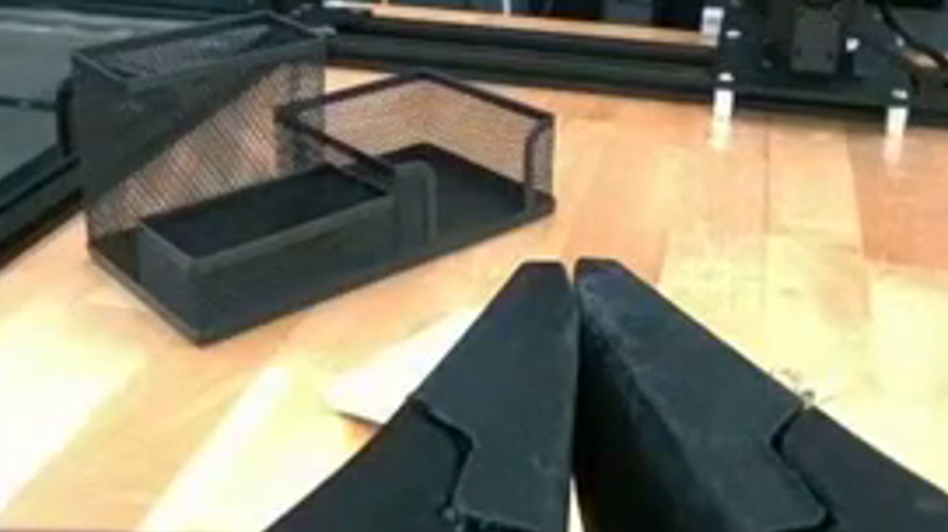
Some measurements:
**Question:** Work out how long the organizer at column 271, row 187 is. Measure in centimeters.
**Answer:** around 21.4 centimeters

